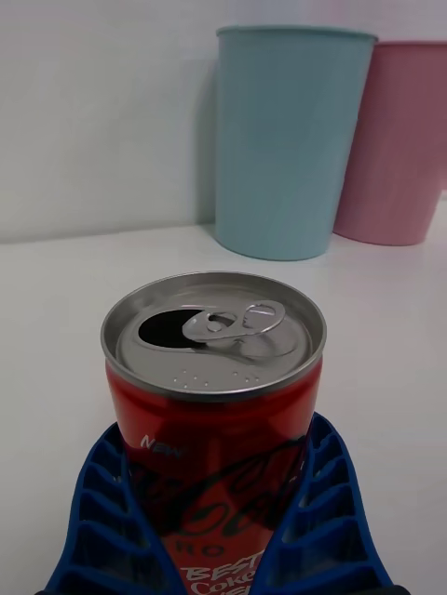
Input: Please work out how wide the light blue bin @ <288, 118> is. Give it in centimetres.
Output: about 14.2 cm
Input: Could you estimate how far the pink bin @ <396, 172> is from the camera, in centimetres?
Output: about 44.1 cm
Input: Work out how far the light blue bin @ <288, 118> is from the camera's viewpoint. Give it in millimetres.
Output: about 355 mm
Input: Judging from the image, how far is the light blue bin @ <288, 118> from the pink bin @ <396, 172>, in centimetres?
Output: about 17.1 cm
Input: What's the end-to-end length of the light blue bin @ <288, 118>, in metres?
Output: about 0.223 m
